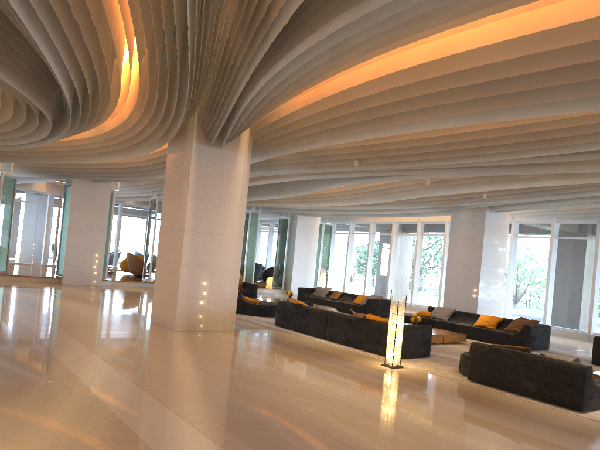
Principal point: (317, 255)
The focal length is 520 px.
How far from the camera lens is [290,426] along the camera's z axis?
15.6 ft

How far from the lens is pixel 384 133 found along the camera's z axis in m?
7.83

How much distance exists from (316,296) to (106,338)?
1038cm

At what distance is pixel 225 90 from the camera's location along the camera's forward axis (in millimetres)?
7119

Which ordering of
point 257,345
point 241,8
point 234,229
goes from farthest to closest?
point 234,229 → point 257,345 → point 241,8

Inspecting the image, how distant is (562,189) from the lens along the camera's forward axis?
11.6m

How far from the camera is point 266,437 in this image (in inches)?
173

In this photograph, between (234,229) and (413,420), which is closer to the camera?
(413,420)

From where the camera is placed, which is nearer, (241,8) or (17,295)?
(241,8)

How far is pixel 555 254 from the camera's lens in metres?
16.2

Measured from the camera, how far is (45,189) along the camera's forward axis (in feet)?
76.1

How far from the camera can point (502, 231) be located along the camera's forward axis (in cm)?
1581

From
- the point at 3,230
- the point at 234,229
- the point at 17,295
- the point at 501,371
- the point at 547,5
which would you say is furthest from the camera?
the point at 3,230

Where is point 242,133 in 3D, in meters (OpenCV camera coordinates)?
(-1.50, -2.39, 10.27)

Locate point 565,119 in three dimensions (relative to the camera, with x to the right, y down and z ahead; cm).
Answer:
(351, -191, 735)

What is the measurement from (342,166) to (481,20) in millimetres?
5904

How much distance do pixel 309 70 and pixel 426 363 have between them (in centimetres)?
517

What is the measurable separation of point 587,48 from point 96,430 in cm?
574

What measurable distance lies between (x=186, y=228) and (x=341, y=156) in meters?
3.44

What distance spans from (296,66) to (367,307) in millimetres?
10647

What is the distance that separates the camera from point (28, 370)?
19.2 ft

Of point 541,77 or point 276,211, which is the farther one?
point 276,211

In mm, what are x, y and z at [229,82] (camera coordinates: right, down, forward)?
(-1119, -2189, 6609)
